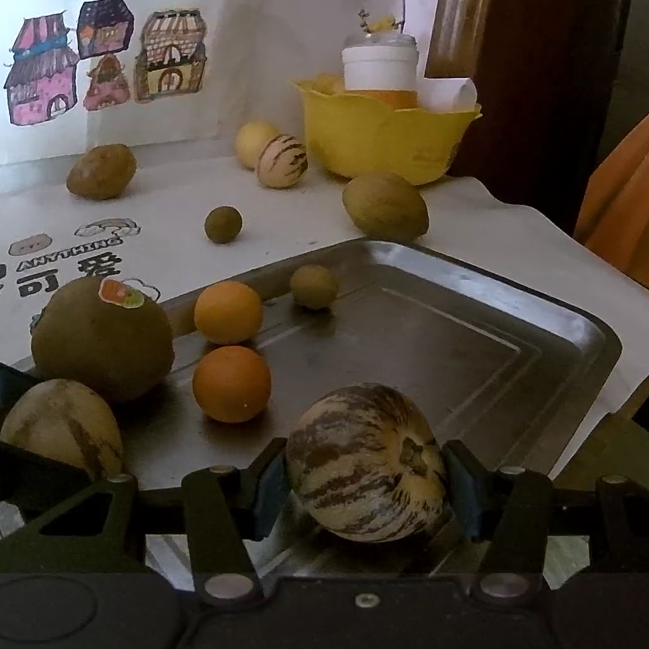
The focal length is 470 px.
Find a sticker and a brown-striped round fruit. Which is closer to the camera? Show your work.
Sticker: at (112, 292), depth ~ 17.8 cm
Brown-striped round fruit: at (363, 459), depth ~ 11.8 cm
Compare the depths: 11.8 < 17.8
Answer: brown-striped round fruit
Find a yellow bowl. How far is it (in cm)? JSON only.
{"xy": [356, 135], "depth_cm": 43.3}
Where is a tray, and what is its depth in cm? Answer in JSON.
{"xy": [503, 365], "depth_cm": 24.7}
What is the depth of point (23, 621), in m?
0.038
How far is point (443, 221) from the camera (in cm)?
43.2
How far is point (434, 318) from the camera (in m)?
0.282
